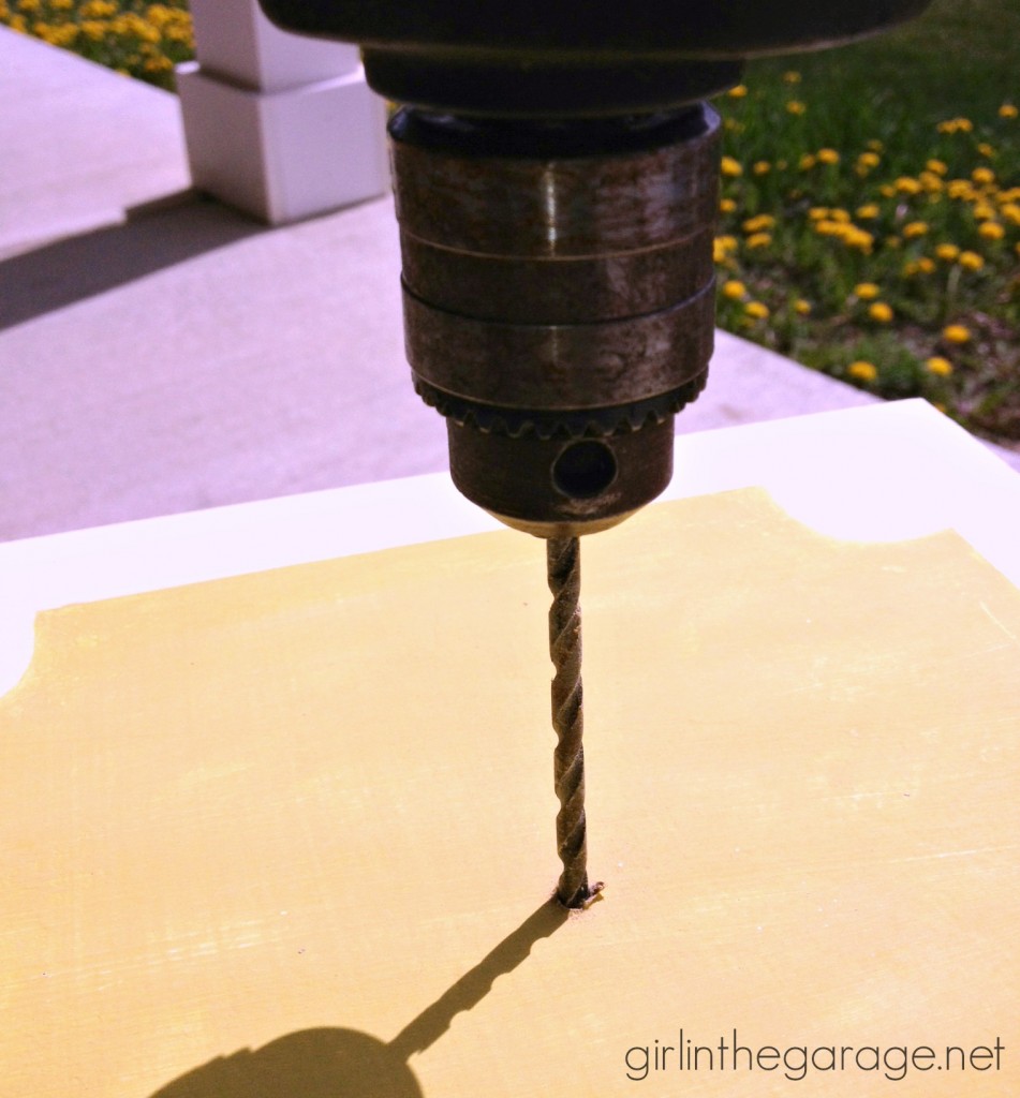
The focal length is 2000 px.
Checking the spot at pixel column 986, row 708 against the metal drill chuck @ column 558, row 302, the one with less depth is the metal drill chuck @ column 558, row 302.
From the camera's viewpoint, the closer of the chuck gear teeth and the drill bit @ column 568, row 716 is the chuck gear teeth.
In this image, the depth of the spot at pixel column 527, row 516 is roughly 0.239 meters.
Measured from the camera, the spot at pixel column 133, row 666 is 0.345 meters away.
